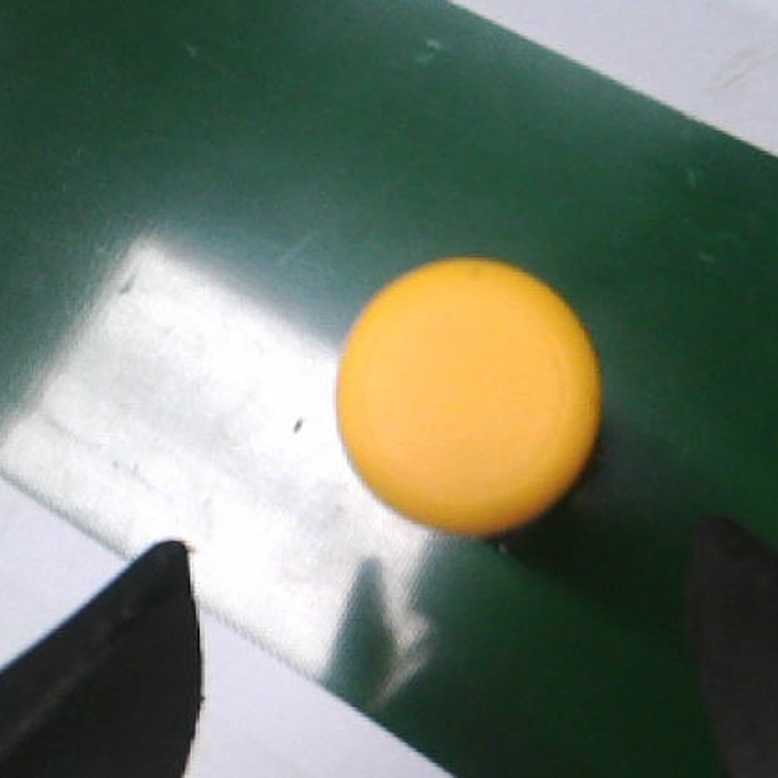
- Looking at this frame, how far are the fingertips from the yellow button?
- roughly 3.0 cm
